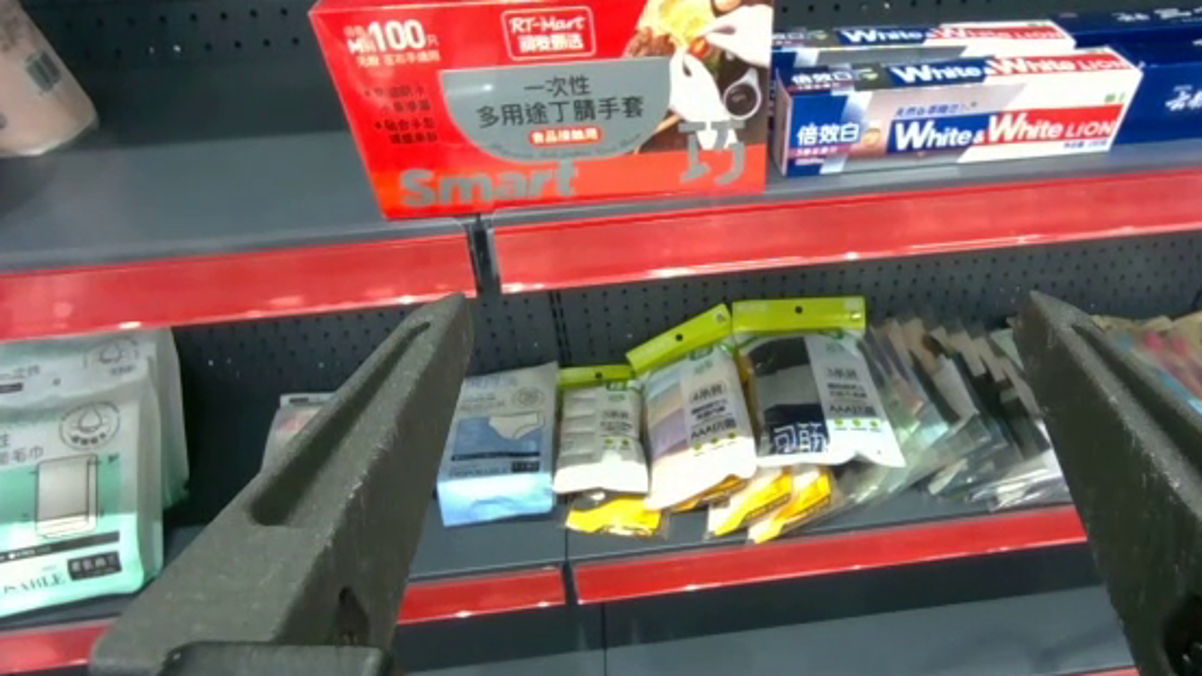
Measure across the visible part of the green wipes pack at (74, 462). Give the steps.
Actual span: about 22.7 cm
Opposite edges: (73, 374), (77, 600)
Span in the image = sqrt((77 - 73)^2 + (600 - 374)^2) = 226 px
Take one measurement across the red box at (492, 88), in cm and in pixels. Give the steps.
Actual span: about 22.5 cm
Opposite edges: (343, 98), (768, 70)
Span in the image = sqrt((768 - 343)^2 + (98 - 70)^2) = 426 px
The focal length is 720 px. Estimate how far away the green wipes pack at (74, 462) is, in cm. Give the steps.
Depth = focal length * actual span / span in the image = 720 * 22.7 / 226 = 72.3 cm
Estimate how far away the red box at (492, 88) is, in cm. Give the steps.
Depth = focal length * actual span / span in the image = 720 * 22.5 / 426 = 38.0 cm
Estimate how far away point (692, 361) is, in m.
0.799
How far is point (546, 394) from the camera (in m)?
0.803
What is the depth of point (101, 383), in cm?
74.7
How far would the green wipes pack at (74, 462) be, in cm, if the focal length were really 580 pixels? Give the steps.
Depth = focal length * actual span / span in the image = 580 * 22.7 / 226 = 58.3 cm
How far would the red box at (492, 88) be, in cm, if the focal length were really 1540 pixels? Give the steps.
Depth = focal length * actual span / span in the image = 1540 * 22.5 / 426 = 81.3 cm
